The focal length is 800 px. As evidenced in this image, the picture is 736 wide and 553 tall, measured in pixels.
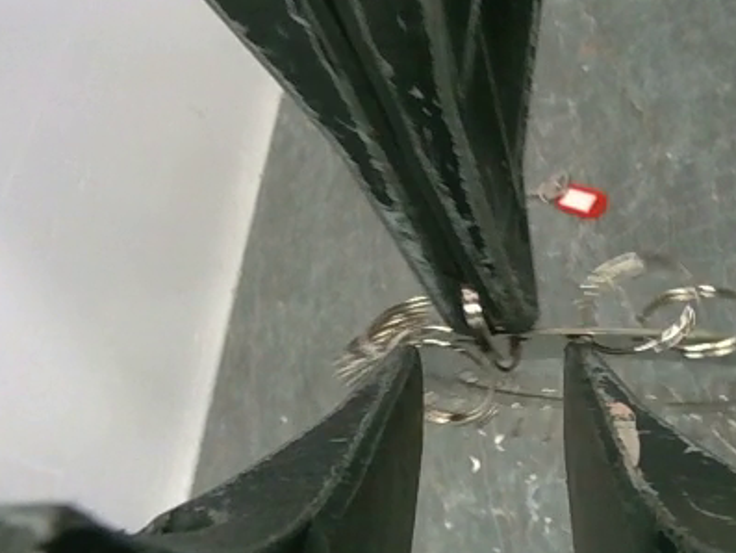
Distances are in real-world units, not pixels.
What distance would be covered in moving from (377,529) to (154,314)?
0.798 meters

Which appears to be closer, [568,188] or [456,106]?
[456,106]

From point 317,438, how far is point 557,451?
1.470 ft

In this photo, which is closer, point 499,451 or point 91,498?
point 499,451

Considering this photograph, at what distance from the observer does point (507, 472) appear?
0.542 meters

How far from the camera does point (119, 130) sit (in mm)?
879

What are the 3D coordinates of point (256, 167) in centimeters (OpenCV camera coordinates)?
(-12.9, -13.2, 100.1)

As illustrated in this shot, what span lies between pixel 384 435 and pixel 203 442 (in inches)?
29.48

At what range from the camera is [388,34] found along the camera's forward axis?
10.8 cm

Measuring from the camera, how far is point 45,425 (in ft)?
2.515

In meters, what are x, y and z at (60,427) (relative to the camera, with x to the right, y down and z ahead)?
(-0.271, 0.135, 0.774)

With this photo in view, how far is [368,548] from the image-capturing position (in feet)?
0.293

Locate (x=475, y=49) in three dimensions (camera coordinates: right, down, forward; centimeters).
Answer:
(1.8, -3.7, 12.8)

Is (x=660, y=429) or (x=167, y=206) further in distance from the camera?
(x=167, y=206)

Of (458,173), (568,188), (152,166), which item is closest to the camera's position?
(458,173)

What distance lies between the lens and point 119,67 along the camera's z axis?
89.5cm

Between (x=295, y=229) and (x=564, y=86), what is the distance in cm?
33.5

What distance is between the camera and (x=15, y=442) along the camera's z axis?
74.6 cm

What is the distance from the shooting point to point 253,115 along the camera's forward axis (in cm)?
100.8

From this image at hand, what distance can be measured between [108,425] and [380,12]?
29.88 inches

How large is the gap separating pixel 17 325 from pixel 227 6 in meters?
0.721

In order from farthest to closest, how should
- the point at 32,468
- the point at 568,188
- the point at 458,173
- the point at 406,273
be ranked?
1. the point at 32,468
2. the point at 406,273
3. the point at 568,188
4. the point at 458,173

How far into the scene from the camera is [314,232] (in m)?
0.830
